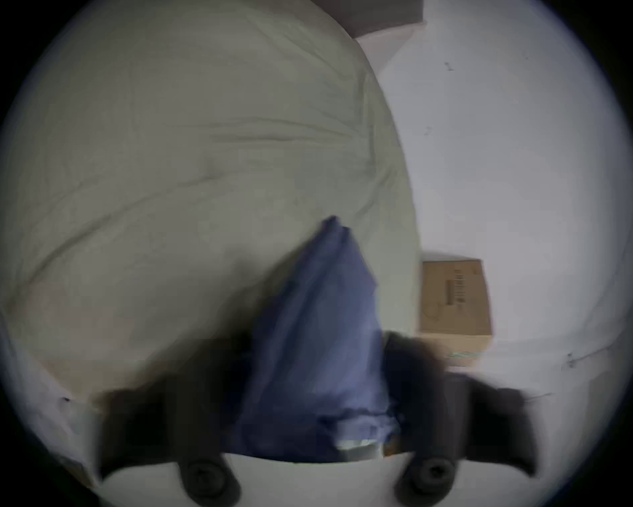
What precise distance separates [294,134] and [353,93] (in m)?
0.249

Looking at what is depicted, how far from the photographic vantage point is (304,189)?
0.129 metres

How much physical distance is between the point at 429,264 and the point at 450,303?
38.1 centimetres

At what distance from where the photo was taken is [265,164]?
9.8cm

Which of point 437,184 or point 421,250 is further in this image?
point 421,250

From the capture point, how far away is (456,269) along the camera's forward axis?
3.733ft

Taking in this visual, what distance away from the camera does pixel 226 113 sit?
0.074m

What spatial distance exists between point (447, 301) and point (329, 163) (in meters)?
1.228

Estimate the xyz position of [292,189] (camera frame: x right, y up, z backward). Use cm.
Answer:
(-1.5, 4.1, -11.8)

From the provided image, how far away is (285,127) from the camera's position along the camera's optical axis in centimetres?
11.3

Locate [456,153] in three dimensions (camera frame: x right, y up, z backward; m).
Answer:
(0.736, 0.527, -0.733)

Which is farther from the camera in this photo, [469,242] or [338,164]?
[469,242]

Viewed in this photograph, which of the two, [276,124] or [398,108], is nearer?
[276,124]

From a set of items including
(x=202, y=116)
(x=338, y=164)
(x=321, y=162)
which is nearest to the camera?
(x=202, y=116)

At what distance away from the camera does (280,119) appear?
109 mm

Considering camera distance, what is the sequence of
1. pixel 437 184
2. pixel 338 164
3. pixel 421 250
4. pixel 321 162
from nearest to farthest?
pixel 321 162 → pixel 338 164 → pixel 437 184 → pixel 421 250

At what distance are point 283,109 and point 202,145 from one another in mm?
76

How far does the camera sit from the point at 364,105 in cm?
30.0

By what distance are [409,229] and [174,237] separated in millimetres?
714

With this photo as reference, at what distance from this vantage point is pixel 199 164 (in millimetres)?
66

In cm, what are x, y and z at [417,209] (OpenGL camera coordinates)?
(62.8, 27.5, -105.8)

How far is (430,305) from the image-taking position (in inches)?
40.66

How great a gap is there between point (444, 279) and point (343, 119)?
131.7 centimetres
